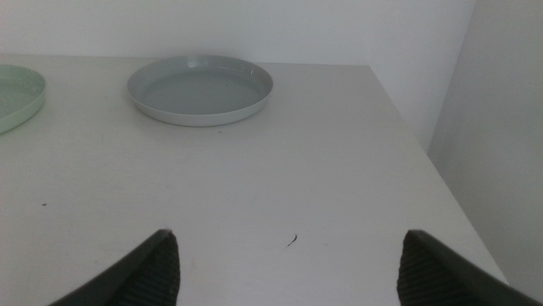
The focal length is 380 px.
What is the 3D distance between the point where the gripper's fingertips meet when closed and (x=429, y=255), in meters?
0.040

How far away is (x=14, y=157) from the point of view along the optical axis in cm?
38.4

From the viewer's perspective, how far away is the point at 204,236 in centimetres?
31.0

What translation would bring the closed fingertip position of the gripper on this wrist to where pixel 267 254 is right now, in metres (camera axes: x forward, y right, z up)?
(0.180, -0.010, -0.048)

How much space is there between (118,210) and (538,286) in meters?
0.470

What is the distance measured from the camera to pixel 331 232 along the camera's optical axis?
12.60 inches

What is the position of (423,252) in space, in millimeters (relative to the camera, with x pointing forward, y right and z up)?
(102, 40, -26)

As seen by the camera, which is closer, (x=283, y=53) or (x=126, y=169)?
(x=126, y=169)

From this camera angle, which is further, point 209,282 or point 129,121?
point 129,121

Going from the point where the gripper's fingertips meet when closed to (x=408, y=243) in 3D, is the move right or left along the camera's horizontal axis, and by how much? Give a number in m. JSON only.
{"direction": "right", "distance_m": 0.033}

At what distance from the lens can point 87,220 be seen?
1.047 ft

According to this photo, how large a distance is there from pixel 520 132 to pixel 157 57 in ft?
1.730

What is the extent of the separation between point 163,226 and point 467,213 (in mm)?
491

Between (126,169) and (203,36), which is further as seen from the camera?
(203,36)

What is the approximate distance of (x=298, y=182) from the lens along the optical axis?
372mm

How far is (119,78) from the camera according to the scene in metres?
0.543

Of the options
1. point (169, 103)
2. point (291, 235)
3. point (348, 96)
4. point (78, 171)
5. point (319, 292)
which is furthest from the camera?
point (348, 96)

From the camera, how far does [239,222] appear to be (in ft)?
1.067

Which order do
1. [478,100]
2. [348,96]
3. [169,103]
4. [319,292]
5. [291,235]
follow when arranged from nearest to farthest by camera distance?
[319,292] < [291,235] < [169,103] < [348,96] < [478,100]

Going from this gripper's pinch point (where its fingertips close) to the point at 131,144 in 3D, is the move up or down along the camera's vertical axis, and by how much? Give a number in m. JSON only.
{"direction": "up", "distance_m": 0.040}

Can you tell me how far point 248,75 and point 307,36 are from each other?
122mm

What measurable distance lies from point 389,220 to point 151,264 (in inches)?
10.86

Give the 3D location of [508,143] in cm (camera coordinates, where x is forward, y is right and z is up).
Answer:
(51.1, 31.4, 1.2)

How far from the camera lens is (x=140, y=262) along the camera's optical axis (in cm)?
9.1

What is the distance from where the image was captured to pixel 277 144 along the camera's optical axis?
1.393 feet

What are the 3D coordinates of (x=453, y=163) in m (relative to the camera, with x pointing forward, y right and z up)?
(0.648, 0.305, -0.019)

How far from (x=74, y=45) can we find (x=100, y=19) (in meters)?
0.063
